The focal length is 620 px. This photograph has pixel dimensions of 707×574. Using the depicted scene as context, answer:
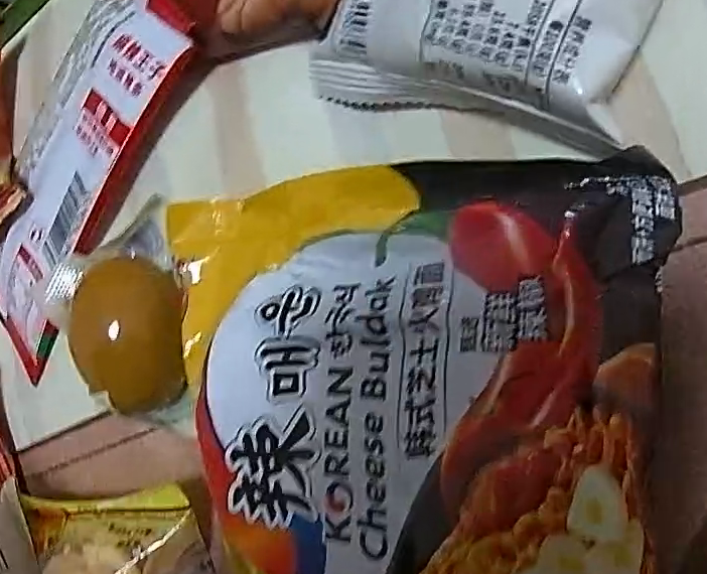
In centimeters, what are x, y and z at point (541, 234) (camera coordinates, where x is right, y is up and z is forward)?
(3.5, 1.1, 11.5)

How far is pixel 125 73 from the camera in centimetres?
16.6

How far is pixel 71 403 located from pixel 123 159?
0.083 metres

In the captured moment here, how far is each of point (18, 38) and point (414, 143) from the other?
0.598 ft

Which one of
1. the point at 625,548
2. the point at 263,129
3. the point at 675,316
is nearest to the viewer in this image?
the point at 625,548

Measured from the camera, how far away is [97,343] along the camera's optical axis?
0.160 meters

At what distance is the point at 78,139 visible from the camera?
0.585 feet

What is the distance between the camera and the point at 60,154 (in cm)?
18.3

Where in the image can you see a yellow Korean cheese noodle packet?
(440, 489)

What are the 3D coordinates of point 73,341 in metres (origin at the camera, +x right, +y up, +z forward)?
(-0.081, -0.012, 0.166)

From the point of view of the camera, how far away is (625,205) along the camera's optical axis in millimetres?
111

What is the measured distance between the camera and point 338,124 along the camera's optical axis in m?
0.156

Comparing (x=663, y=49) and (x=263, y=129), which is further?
(x=263, y=129)

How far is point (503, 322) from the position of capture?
114 millimetres

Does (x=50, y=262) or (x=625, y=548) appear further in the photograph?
(x=50, y=262)

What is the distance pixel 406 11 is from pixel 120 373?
0.114 meters

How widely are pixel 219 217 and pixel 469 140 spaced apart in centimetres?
6.2

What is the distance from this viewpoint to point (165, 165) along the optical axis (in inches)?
6.93
